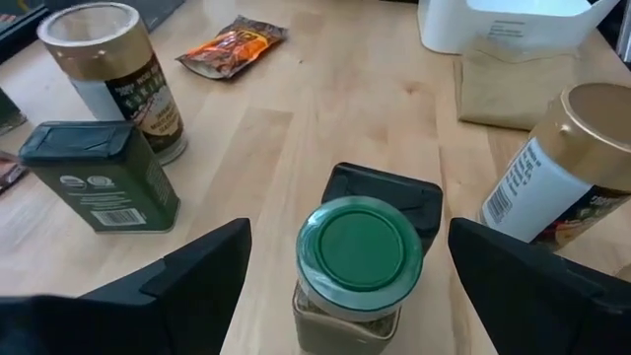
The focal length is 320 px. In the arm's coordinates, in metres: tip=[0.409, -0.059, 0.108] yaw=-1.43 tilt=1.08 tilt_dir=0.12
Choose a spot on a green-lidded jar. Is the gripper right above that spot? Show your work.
Green-lidded jar: pixel (358, 245)
Where the gripper would land: (346, 243)
Gap right in the picture ≈ 0.005 m
Gap up in the picture ≈ 0.000 m
Picture right, in the arm's axes = (cos(yaw), sin(yaw)) = (cos(-1.43), sin(-1.43)) = (0.140, -0.990)
Picture up, in the arm's axes = (-sin(yaw), cos(yaw)) = (0.990, 0.140)
Move = gap right * picture right + gap up * picture up = 0.005 * (0.140, -0.990) + 0.000 * (0.990, 0.140) = (0.001, -0.005) m
Target = tip + move = (0.409, -0.059) + (0.001, -0.005) = (0.410, -0.064) m
Length of the move = sqrt(0.001^2 + (-0.005)^2) = 0.005 m
Lined up (within 0.02 m)? 0.005 < 0.02, so yes
